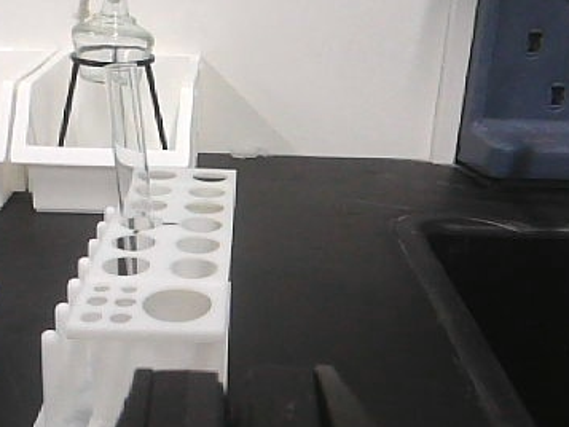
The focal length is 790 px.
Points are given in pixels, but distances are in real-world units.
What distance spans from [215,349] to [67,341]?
0.222 feet

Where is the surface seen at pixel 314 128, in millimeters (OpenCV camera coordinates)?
(35, -99, 919)

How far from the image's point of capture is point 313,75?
897 mm

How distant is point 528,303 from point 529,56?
0.28 m

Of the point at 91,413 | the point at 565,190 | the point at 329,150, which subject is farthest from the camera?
the point at 329,150

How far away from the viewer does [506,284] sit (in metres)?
0.75

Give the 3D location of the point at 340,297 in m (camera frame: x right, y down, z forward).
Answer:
(0.041, 0.062, 0.586)

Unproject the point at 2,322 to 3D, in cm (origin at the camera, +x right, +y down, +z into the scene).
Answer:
(-18.8, 7.3, 51.5)

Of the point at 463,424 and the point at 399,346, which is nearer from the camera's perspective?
the point at 463,424

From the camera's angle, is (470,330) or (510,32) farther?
(510,32)

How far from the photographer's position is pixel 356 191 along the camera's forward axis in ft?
2.68

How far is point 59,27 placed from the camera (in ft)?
2.82

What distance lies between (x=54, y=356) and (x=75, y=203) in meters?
0.37

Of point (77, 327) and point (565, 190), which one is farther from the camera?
point (565, 190)

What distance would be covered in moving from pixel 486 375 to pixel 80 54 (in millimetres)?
465

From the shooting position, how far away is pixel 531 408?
79.8cm

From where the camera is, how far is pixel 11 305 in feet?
1.77

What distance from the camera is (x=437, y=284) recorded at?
61.8 cm

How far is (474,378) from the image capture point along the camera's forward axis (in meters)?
0.49

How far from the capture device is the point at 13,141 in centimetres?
67.2

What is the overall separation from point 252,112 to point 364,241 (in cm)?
28.0

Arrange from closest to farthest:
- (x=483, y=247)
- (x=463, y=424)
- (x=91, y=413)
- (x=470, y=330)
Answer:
(x=91, y=413) < (x=463, y=424) < (x=470, y=330) < (x=483, y=247)

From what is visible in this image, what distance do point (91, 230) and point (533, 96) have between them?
0.51m
